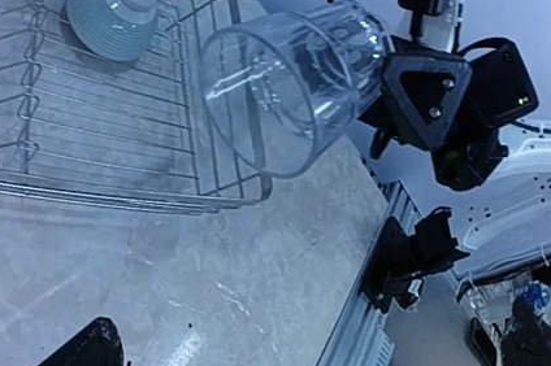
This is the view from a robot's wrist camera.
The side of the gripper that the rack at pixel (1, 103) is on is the left.
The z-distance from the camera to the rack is 356 millimeters.
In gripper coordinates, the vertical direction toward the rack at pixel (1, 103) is down.
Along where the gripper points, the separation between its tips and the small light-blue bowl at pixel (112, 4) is 368 millimeters.
